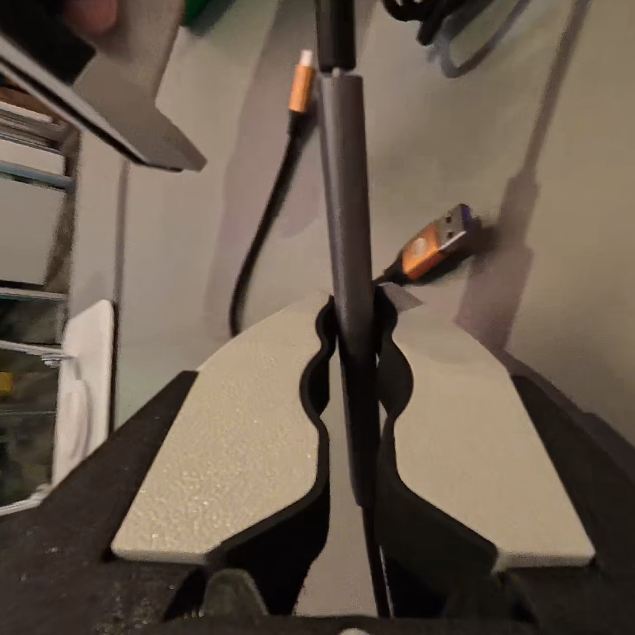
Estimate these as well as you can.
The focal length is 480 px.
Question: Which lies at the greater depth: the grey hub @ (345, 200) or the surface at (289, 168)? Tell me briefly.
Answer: The surface at (289, 168) is deeper.

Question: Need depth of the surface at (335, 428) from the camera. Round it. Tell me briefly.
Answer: Roughly 0.20 m.

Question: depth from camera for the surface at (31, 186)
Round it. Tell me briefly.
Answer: About 3.99 m.

